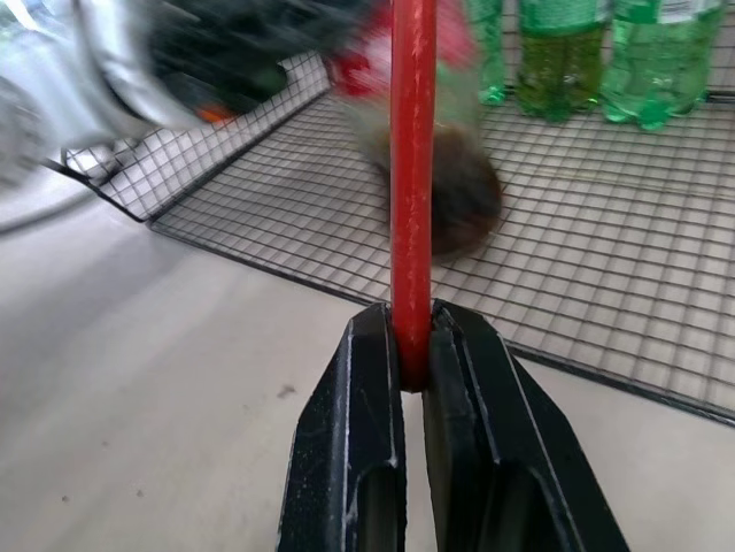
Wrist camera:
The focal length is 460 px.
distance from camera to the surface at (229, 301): 11.3 in
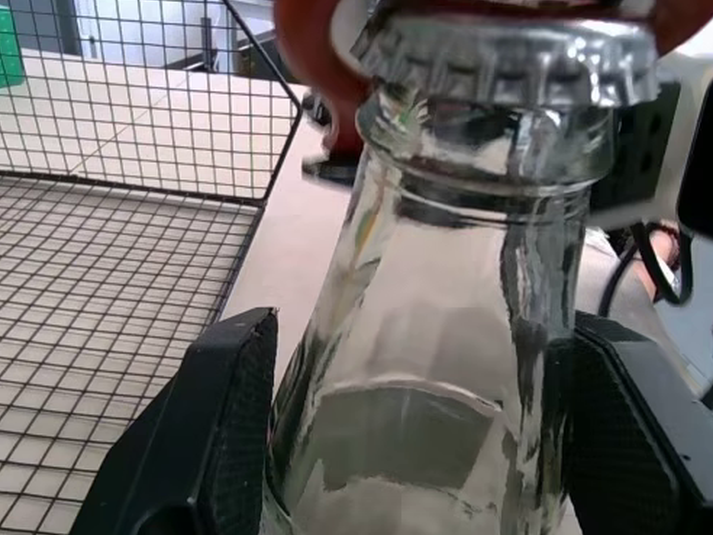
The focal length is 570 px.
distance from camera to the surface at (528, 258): 3.0 in
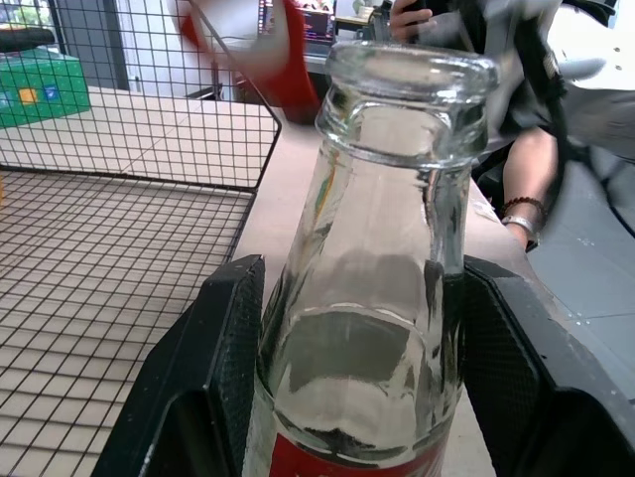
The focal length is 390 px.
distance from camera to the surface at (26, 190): 14.6 in
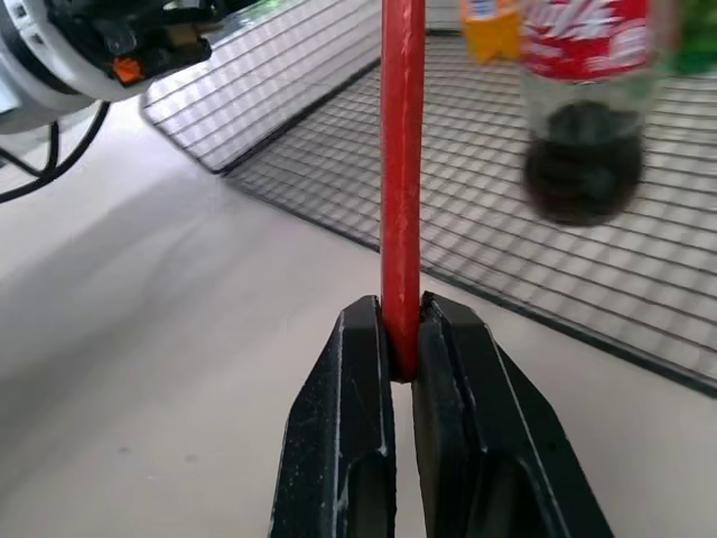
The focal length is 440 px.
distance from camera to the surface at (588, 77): 6.6 in
